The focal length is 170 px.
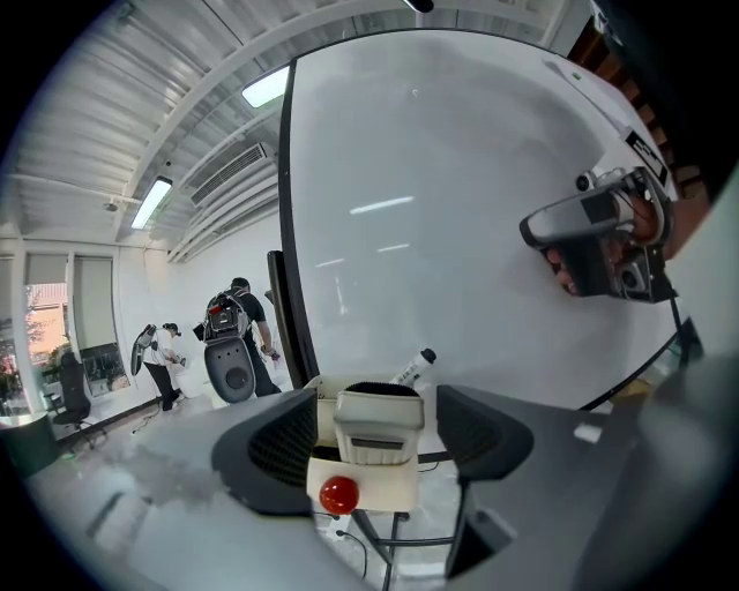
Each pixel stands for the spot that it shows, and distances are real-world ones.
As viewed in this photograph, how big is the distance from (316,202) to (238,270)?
99.12 inches

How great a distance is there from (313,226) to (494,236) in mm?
226

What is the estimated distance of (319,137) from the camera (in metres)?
0.20

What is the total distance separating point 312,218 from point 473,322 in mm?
238

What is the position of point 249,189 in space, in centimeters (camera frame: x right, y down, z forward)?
(-137.4, -118.3, 150.9)

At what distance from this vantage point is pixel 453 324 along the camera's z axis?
19.6 centimetres

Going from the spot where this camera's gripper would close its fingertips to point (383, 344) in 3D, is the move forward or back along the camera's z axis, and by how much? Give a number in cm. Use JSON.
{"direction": "forward", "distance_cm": 9.4}

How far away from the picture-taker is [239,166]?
125.2 centimetres

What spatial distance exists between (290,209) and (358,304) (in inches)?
6.07

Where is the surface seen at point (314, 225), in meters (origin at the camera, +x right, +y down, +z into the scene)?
(-0.075, -0.090, 0.204)

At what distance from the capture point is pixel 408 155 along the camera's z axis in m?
0.19

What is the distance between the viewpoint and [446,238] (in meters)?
0.19

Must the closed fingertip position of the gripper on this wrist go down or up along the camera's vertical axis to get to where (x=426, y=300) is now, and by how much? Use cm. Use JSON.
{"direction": "up", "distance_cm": 4.9}

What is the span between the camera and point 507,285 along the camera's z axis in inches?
7.35

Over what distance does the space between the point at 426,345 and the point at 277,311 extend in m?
0.19

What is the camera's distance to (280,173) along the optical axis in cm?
20.3

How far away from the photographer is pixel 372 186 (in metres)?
0.20

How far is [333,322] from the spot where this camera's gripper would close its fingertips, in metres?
0.12

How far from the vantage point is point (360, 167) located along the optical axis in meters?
0.20

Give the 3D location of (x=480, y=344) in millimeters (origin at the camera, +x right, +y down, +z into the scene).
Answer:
(131, 59, 192)

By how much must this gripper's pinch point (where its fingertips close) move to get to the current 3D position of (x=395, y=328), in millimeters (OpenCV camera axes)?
(17, -16, 93)

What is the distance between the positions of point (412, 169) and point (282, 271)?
0.689 feet
